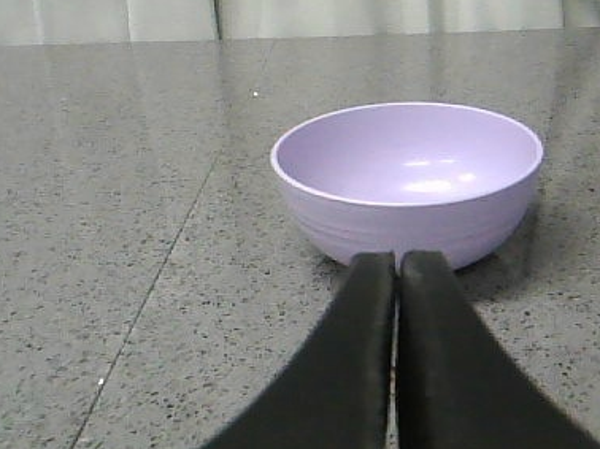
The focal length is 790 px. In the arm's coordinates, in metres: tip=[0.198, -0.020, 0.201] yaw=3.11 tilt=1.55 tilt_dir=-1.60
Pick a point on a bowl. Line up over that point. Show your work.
Bowl: at (397, 178)
Going straight down, the gripper lands: below the image
Offset right in the image ≈ 0.005 m
Offset up in the image ≈ 0.295 m
Image right, in the arm's axes = (cos(yaw), sin(yaw)) = (cos(3.11), sin(3.11)) = (-1.000, 0.032)
Image up, in the arm's axes = (-sin(yaw), cos(yaw)) = (-0.032, -1.000)
Move = offset right × image right + offset up × image up = 0.005 × (-1.000, 0.032) + 0.295 × (-0.032, -1.000) = (-0.014, -0.295) m
Goal = tip + move = (0.198, -0.020) + (-0.014, -0.295) = (0.184, -0.315) m
Distance to move = √((-0.014)² + (-0.295)²) = 0.295 m
Lined up to begin with (within 0.02 m)? 0.295 ≥ 0.02, so no
